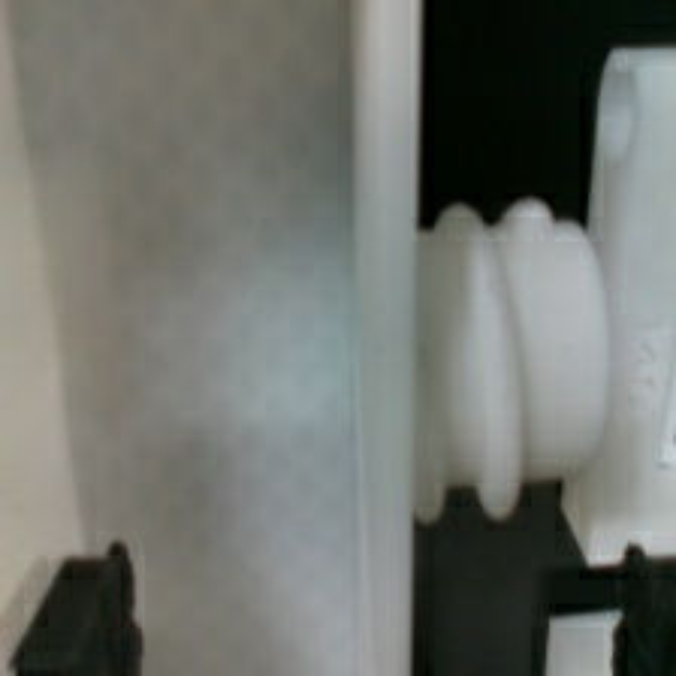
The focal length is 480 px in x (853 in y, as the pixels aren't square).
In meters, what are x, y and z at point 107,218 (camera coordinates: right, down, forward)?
(-0.043, -0.012, 0.088)

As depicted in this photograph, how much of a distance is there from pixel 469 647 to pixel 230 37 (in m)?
0.091

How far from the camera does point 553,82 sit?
0.288ft

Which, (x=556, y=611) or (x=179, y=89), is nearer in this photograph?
(x=179, y=89)

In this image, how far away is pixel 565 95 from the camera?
88mm

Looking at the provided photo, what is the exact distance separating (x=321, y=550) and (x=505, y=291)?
6.1 centimetres

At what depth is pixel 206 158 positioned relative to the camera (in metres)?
0.087

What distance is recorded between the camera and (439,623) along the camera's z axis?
111 millimetres

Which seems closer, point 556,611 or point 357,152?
point 357,152

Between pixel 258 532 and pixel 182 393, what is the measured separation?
0.92 inches

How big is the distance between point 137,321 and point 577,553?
99 mm

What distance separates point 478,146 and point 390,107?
0.172 ft

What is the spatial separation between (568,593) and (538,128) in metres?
0.062

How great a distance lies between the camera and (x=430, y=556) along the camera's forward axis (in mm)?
107

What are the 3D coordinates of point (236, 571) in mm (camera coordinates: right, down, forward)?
(-23, 30, 105)

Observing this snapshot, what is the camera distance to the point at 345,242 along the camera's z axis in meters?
0.090

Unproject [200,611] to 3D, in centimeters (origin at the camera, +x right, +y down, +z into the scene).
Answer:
(-3.2, 3.5, 10.6)

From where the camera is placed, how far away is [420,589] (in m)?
0.109

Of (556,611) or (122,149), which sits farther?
(556,611)

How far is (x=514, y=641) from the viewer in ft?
0.371

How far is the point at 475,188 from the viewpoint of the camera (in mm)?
91
